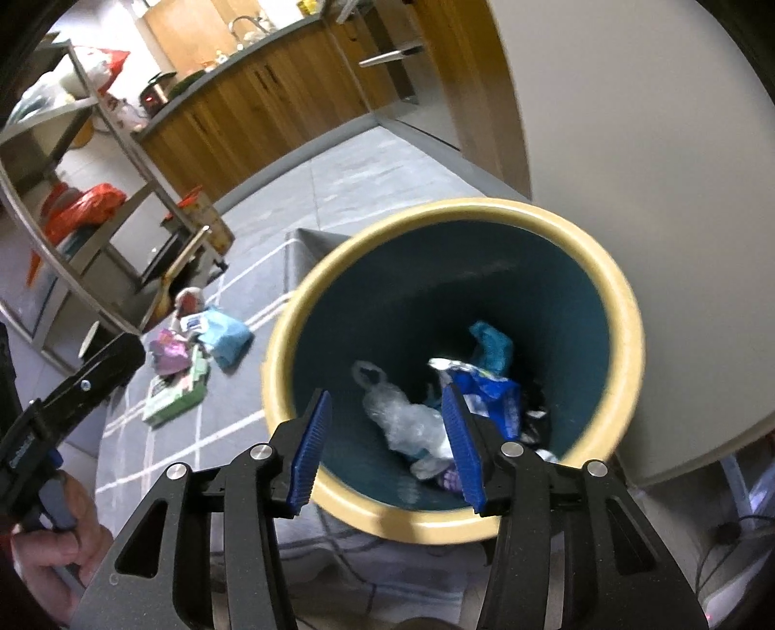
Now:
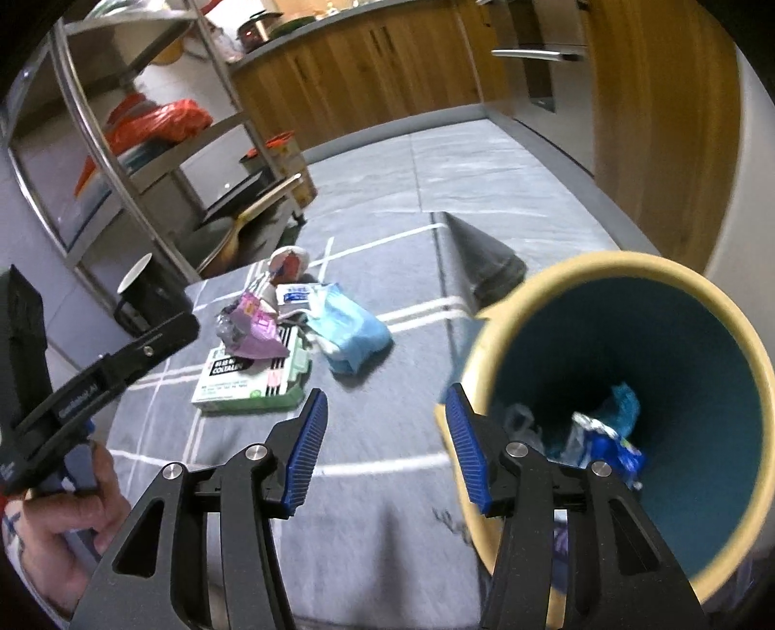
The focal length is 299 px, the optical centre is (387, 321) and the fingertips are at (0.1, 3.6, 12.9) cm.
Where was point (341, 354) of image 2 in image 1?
[217, 351]
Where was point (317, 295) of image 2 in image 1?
[205, 318]
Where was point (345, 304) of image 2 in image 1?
[218, 317]
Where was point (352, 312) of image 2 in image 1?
[222, 321]
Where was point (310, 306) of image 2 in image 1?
[201, 326]
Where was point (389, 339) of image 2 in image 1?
[249, 333]
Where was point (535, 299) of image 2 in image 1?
[323, 277]
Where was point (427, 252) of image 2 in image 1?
[280, 264]
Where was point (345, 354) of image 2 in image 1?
[219, 351]
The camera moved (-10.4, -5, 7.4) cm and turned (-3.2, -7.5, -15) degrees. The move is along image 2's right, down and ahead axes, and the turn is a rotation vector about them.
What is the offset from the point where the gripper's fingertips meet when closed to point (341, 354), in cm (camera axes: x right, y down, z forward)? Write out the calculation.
In image 1: (217, 351)
Lens distortion: too large to triangulate
Depth ≈ 21.1 cm
Right of the camera = (x - centre x) × depth / focal length = (341 - 387) × 21.1 / 299 = -3.2 cm
Down from the camera = (y - centre y) × depth / focal length = (354 - 321) × 21.1 / 299 = 2.3 cm
Offset = (right, down, depth) - fingertips = (-3.2, 2.3, 21.1) - (0.1, 3.6, 12.9) = (-3.3, -1.3, 8.2) cm
Between the fingers? no
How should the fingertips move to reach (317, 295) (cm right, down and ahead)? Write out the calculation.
In image 1: (205, 318)
Lens distortion: too large to triangulate
Depth ≈ 25.8 cm
Right of the camera ≈ -6.2 cm
Down from the camera ≈ -2.2 cm
Offset = (right, down, depth) - fingertips = (-6.2, -2.2, 25.8) - (0.1, 3.6, 12.9) = (-6.3, -5.8, 12.9) cm
Between the fingers? no
